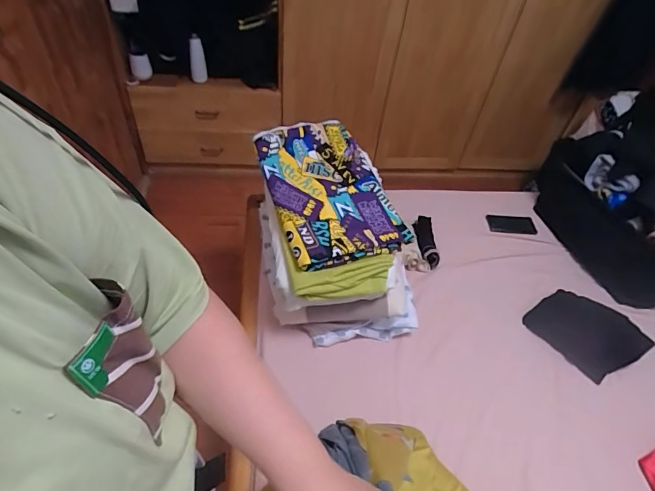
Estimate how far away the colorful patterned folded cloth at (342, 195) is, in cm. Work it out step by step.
Edge pixels: (307, 122), (357, 260)
Real span across the view: about 34.5 cm
Apparent span = sqrt((357 - 307)^2 + (260 - 122)^2) = 147 px
Focal length: about 410 px
Distance from the camera = focal length * real span / apparent span = 410 * 34.5 / 147 = 96.2 cm
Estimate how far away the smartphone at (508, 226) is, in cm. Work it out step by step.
Edge pixels: (487, 223), (534, 226)
Real span across the view: about 15.5 cm
Apparent span = sqrt((534 - 487)^2 + (226 - 223)^2) = 47 px
Distance from the camera = focal length * real span / apparent span = 410 * 15.5 / 47 = 135.2 cm
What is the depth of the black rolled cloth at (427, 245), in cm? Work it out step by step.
Edge pixels: (420, 215), (432, 269)
Real span across the view: about 16.6 cm
Apparent span = sqrt((432 - 420)^2 + (269 - 215)^2) = 55 px
Distance from the camera = focal length * real span / apparent span = 410 * 16.6 / 55 = 123.7 cm
